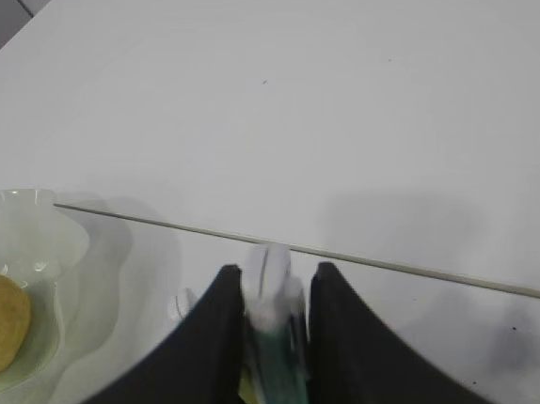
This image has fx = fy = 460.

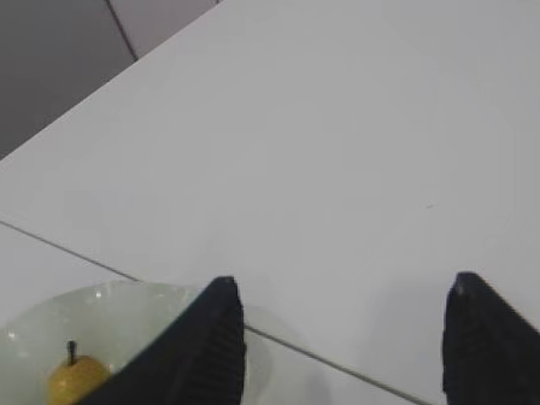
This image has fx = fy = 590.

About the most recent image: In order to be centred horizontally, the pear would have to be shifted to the right.
